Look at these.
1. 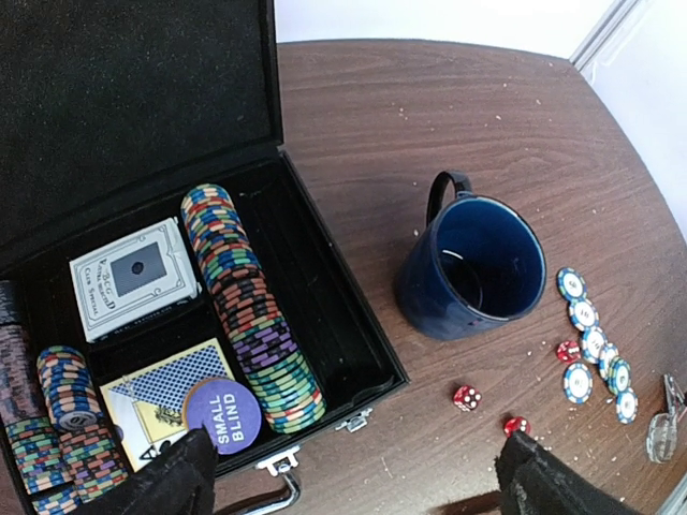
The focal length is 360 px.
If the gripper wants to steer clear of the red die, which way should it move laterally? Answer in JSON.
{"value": "left"}
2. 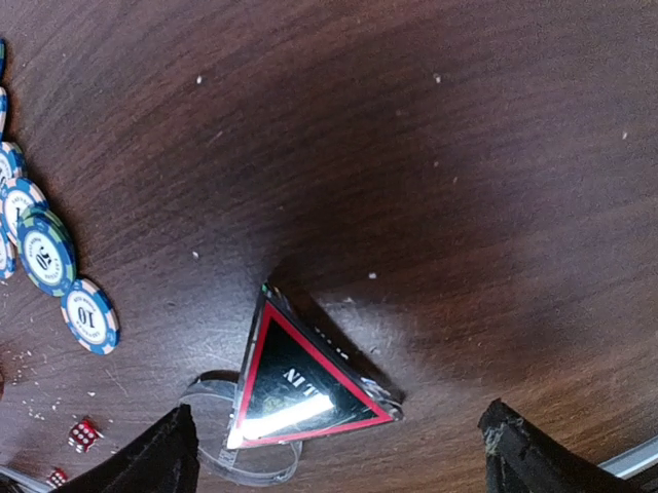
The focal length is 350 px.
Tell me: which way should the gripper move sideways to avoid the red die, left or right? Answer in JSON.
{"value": "right"}
